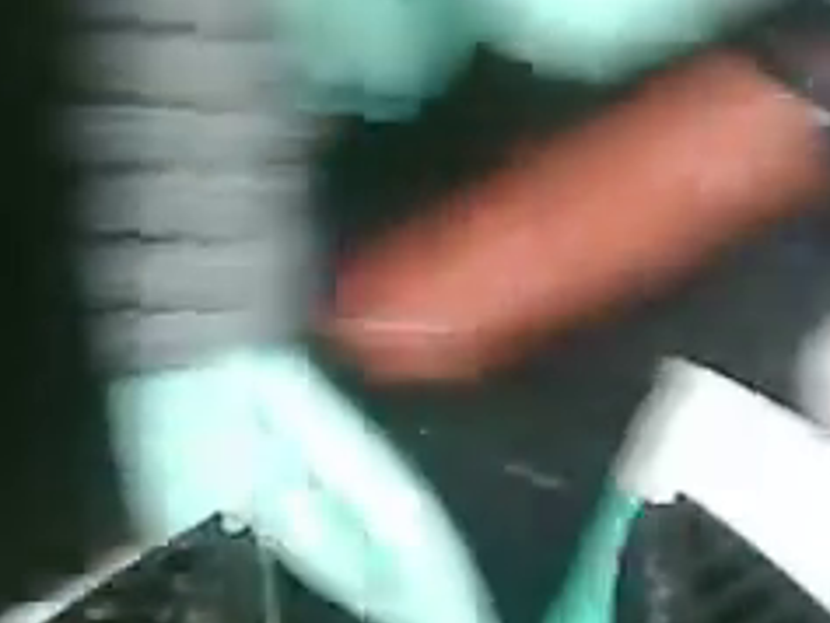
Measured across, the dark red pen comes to 1.7 centimetres.
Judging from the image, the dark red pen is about 4.9 centimetres long.
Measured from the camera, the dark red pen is 14.3 centimetres away.
